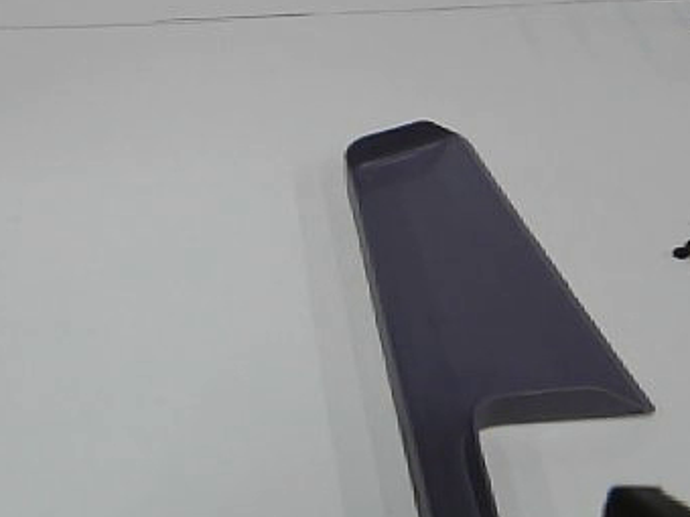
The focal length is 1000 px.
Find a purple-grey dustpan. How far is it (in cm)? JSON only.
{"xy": [473, 292], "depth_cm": 51.1}
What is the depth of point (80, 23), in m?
0.682
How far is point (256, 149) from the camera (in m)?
0.592
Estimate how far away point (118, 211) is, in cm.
55.9
